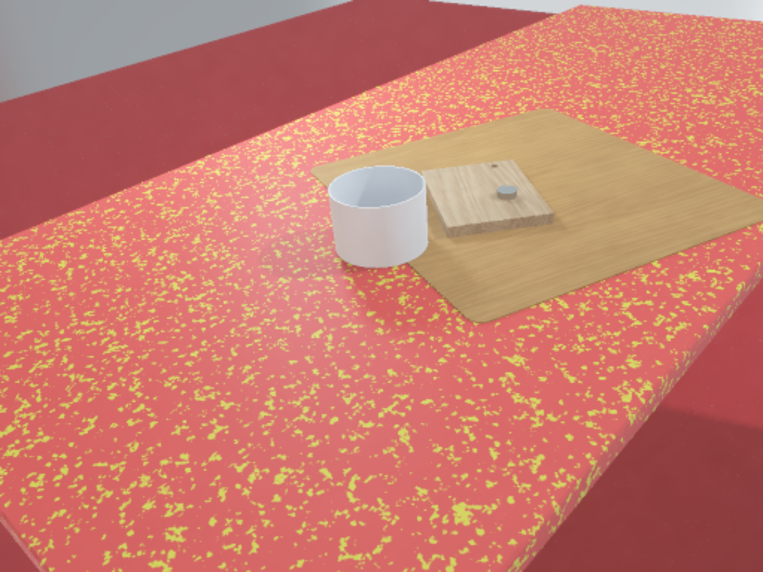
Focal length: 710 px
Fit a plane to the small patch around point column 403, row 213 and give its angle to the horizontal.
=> 90°.
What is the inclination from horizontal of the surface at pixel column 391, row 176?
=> 90°.
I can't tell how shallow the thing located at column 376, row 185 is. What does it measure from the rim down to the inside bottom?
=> 6.5 centimetres.
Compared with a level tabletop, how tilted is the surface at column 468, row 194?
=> 0°.
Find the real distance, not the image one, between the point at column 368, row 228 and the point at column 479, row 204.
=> 16.0 centimetres.
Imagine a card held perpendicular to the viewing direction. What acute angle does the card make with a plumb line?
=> 33°.
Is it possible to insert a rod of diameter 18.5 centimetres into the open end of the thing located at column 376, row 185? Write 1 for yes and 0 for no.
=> 0
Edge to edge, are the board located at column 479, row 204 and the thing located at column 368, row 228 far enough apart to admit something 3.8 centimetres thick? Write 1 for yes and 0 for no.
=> 0
